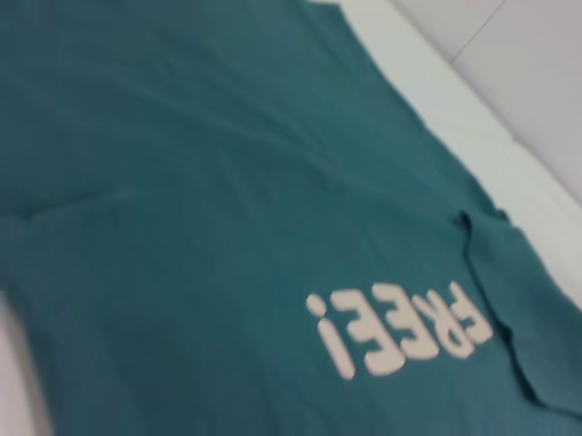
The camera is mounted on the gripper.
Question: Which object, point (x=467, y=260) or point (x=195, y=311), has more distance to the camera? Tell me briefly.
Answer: Between point (x=467, y=260) and point (x=195, y=311), the greater distance from the camera belongs to point (x=467, y=260).

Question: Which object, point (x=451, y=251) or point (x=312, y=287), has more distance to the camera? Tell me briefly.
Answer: Between point (x=451, y=251) and point (x=312, y=287), the greater distance from the camera belongs to point (x=451, y=251).

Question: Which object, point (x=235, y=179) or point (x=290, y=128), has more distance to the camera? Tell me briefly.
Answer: Between point (x=235, y=179) and point (x=290, y=128), the greater distance from the camera belongs to point (x=290, y=128).

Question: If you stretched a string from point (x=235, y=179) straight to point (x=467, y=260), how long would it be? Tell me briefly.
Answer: Straight-line distance, point (x=235, y=179) to point (x=467, y=260): 22.6 cm.

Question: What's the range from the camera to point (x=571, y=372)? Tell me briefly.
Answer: The camera is separated from point (x=571, y=372) by 43.2 cm.

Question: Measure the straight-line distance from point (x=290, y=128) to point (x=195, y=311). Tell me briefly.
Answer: In the real scene, point (x=290, y=128) and point (x=195, y=311) are separated by 22.5 cm, point to point.

